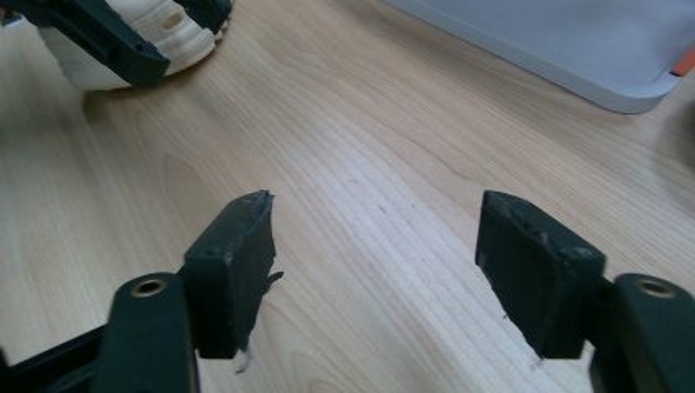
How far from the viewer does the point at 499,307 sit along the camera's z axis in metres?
0.17

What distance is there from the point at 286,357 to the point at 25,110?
302mm

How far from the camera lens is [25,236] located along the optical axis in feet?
0.74

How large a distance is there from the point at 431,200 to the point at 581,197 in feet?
0.25

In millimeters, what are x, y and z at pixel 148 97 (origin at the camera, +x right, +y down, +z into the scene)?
(-154, -77, 275)

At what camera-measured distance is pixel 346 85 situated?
25.1cm

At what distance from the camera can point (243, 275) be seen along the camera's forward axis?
0.249 ft

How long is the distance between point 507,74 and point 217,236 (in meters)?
0.23

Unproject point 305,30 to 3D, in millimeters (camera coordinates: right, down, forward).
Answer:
(-33, -135, 288)

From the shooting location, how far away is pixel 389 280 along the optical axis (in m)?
0.18

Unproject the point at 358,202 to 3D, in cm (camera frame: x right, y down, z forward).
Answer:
(0.7, 0.4, 20.4)

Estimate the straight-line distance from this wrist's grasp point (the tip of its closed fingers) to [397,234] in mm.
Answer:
81

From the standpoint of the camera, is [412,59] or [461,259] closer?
[461,259]

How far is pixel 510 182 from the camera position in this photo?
0.643 ft

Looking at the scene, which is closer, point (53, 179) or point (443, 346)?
point (443, 346)

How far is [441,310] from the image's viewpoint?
0.17 m

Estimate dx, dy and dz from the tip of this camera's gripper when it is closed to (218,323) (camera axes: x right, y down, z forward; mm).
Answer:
(-34, 19, -42)

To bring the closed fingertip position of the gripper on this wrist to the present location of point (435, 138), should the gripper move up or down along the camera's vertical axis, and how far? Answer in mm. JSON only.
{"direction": "up", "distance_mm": 42}

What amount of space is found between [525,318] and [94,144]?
29.4 cm

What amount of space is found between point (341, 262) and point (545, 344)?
122 millimetres

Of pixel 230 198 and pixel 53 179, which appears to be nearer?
pixel 230 198

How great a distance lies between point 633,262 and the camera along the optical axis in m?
0.17

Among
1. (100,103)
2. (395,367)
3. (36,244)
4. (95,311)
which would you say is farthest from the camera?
(100,103)

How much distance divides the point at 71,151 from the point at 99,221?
0.07 metres

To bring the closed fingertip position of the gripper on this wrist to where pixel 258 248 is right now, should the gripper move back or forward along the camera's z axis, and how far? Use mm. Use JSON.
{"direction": "back", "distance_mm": 27}

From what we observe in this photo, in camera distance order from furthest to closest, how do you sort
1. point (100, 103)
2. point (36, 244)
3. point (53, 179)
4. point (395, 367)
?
point (100, 103) → point (53, 179) → point (36, 244) → point (395, 367)

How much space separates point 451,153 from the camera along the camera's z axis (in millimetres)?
211
